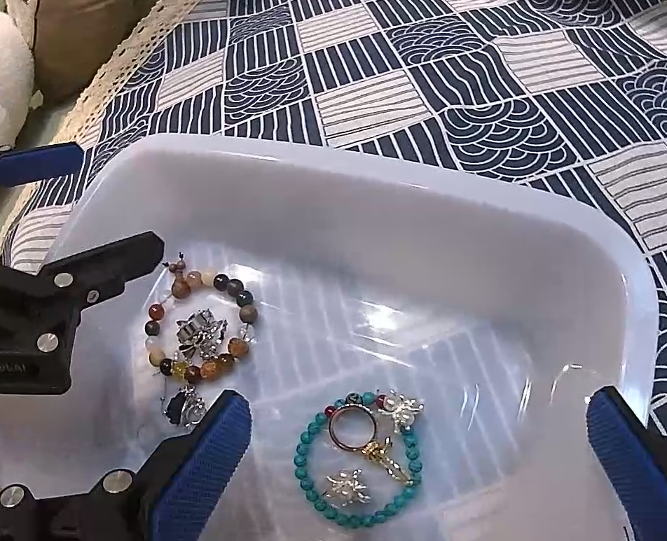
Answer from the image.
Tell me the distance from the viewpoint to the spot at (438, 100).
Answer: ~0.282 metres
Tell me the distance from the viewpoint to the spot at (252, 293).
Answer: ~0.241 metres
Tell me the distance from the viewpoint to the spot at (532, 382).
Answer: ~0.175 metres
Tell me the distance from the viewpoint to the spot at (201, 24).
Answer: ~0.431 metres
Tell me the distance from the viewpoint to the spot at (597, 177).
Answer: ~0.220 metres
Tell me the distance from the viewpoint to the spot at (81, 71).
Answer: ~0.435 metres
